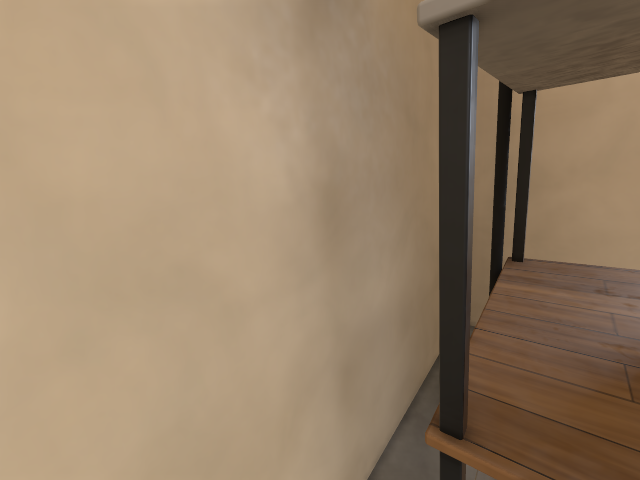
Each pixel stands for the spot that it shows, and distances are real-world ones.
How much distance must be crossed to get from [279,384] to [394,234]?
2.479 ft

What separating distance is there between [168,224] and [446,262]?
456 millimetres

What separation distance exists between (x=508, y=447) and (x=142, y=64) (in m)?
0.755

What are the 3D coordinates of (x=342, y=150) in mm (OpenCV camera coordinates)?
(69, -276, 923)

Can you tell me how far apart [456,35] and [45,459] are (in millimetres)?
729

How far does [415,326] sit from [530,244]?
947mm

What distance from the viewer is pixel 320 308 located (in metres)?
0.903

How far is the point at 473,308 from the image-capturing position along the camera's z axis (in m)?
2.175

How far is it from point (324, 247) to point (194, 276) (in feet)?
1.341

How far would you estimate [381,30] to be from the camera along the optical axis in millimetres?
1044

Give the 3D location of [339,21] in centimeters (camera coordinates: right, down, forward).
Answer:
(5.6, -62.6, 85.8)

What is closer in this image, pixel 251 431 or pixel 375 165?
pixel 251 431

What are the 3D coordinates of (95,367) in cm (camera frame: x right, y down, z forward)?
(-34.6, 19.6, 46.2)

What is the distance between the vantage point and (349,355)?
41.75 inches

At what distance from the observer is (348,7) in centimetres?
88.5

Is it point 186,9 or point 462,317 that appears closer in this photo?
point 462,317

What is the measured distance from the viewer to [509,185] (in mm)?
1829

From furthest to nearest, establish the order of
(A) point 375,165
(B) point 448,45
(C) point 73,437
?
(A) point 375,165
(C) point 73,437
(B) point 448,45

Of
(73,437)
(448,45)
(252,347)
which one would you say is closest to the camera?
(448,45)

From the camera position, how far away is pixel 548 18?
0.293 metres

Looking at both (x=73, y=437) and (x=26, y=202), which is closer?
(x=26, y=202)

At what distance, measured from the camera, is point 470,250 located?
33.3 centimetres

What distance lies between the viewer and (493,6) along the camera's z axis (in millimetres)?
252
